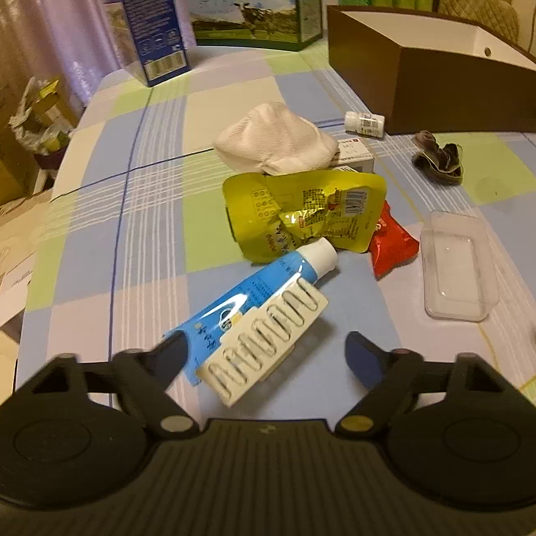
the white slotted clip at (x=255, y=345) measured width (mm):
33
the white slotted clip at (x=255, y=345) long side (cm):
8.1
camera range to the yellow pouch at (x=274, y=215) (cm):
21.1
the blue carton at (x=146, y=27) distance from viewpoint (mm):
385
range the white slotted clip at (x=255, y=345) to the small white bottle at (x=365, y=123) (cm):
28.9
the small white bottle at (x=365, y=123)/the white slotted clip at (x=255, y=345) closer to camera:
white slotted clip
